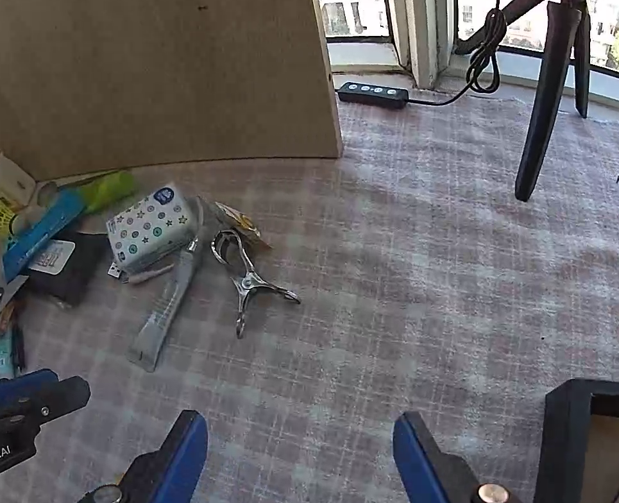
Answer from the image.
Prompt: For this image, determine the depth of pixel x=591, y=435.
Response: About 8.0 in from the camera.

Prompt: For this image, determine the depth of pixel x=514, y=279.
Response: About 11.0 in from the camera.

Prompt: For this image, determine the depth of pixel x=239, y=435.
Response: About 10.2 in from the camera.

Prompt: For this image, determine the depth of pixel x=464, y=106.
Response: About 15.2 in from the camera.

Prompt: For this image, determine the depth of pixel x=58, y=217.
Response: About 16.4 in from the camera.

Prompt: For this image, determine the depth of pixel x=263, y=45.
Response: About 11.9 in from the camera.

